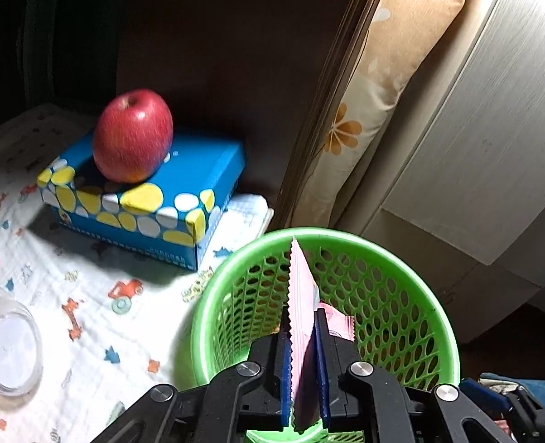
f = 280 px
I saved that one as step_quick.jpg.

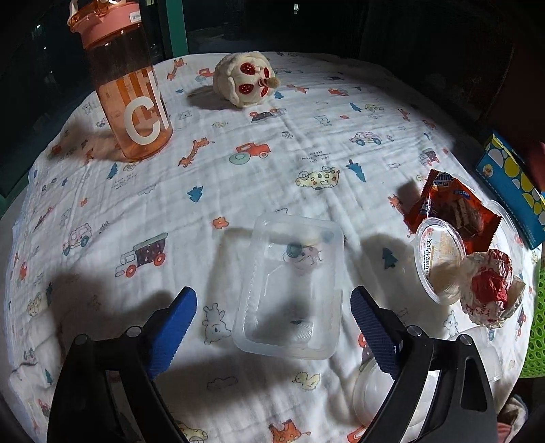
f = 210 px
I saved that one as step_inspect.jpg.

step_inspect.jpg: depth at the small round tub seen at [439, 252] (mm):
130
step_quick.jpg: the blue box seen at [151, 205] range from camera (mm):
238
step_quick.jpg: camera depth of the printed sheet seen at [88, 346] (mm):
209
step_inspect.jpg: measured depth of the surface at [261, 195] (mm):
184
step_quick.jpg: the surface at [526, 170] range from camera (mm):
400
